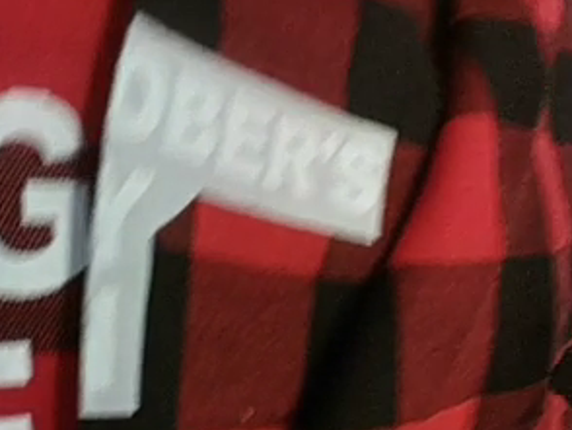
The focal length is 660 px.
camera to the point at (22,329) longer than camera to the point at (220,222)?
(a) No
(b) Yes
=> a
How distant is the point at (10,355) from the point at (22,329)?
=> 5mm
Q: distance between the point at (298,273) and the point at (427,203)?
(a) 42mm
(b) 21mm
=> a
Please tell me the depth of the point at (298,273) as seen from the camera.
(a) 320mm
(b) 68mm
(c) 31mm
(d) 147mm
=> d
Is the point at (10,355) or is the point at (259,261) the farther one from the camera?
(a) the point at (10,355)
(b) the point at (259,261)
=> b
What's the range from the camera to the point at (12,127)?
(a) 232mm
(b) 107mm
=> b
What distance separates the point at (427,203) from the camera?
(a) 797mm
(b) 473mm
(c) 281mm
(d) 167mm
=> d
